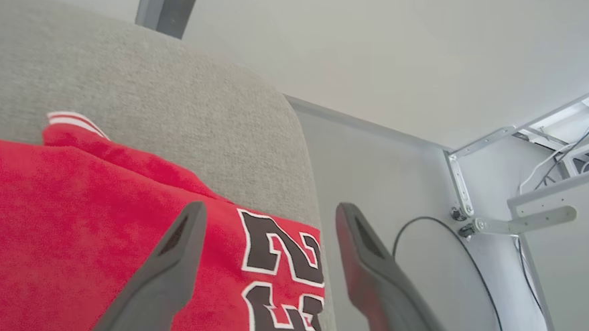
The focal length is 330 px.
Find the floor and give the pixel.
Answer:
[374, 180]

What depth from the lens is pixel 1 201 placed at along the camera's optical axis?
14.3 centimetres

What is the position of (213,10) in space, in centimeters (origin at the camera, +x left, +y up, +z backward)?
(14.2, 27.4, -56.4)

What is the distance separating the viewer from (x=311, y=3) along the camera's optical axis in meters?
0.592

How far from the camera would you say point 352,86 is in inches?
32.65

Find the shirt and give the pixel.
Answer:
(59, 248)

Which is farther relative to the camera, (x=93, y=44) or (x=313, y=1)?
(x=313, y=1)

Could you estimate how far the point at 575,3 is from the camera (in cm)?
68.1

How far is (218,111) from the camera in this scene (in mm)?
301

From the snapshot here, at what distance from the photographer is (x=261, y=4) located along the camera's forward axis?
0.574 m

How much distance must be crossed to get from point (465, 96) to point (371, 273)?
3.200 feet

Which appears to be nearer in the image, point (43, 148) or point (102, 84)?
point (43, 148)

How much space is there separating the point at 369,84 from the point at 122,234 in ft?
2.473

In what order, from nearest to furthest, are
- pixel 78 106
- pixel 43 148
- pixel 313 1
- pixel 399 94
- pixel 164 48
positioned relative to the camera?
pixel 43 148 → pixel 78 106 → pixel 164 48 → pixel 313 1 → pixel 399 94

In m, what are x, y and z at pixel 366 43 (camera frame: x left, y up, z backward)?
(-0.152, 0.258, -0.705)

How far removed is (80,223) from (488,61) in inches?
35.83

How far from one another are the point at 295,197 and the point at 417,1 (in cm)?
52.4

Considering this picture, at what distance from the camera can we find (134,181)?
0.184m

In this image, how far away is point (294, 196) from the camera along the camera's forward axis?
1.000 ft
